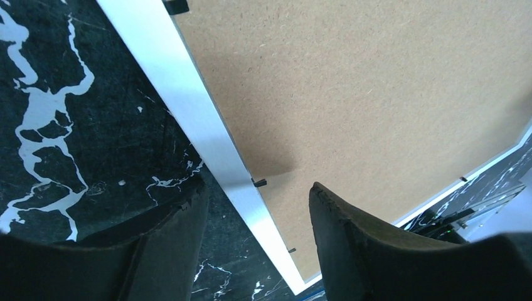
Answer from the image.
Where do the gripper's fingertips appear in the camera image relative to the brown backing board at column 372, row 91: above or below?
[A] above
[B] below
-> [B]
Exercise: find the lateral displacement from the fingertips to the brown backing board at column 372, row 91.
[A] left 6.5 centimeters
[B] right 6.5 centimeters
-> [B]
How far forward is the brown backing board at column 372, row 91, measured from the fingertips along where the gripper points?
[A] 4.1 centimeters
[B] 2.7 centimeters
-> [A]
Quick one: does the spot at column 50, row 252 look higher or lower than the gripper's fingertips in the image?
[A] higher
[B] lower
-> [B]
